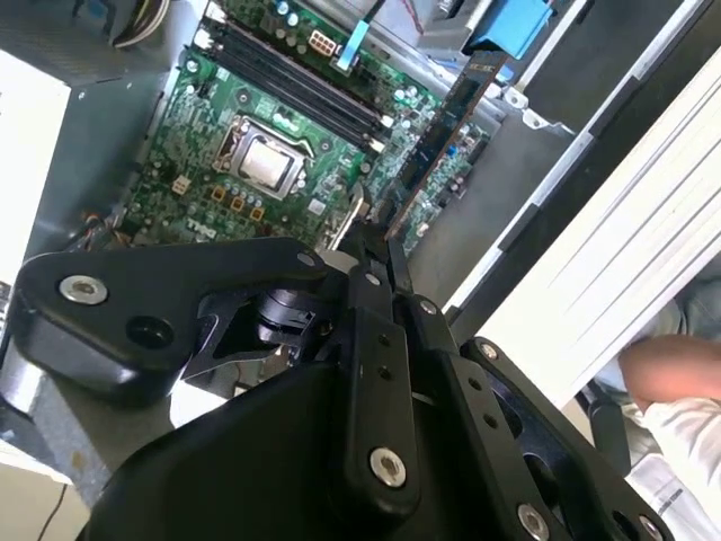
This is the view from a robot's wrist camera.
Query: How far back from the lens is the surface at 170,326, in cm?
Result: 7.3
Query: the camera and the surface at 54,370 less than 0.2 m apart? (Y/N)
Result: Y
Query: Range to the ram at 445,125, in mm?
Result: 158
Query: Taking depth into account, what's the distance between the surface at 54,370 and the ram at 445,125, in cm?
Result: 13.6
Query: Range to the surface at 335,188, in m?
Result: 0.395
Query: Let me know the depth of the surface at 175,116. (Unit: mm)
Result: 358
